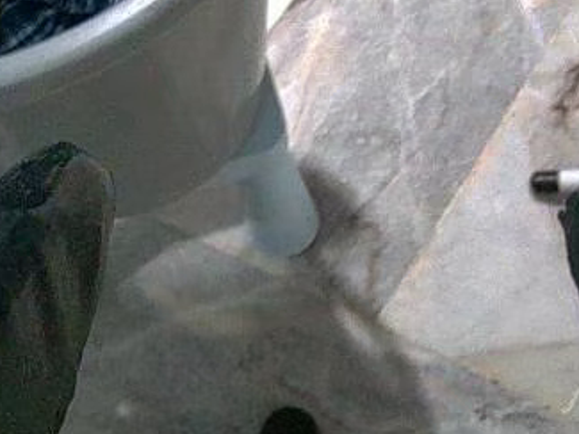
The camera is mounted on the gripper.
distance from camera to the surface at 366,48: 35.2 in.
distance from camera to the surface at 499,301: 32.0 in.
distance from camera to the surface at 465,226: 32.8 in.
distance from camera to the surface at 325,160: 33.7 in.
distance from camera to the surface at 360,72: 34.9 in.
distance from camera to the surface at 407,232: 32.8 in.
